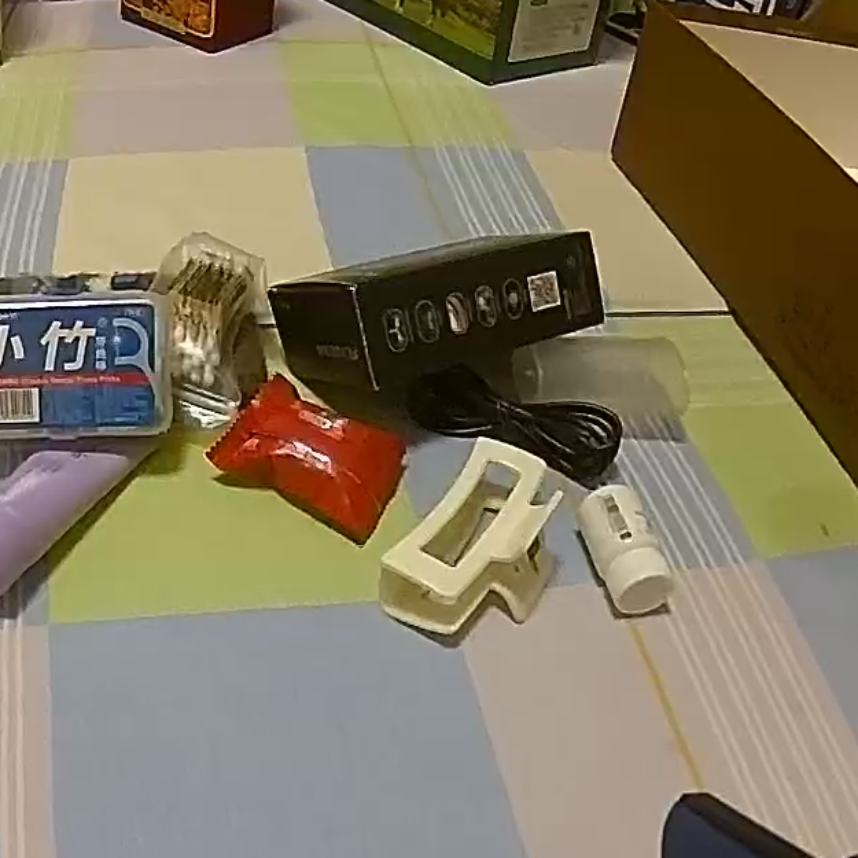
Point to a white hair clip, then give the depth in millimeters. (471, 540), 375mm
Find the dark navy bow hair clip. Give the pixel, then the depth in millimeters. There isn't a dark navy bow hair clip in this view.
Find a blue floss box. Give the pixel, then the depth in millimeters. (61, 364), 379mm
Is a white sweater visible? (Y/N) N
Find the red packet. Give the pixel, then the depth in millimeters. (308, 456), 395mm
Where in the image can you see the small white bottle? (623, 552)
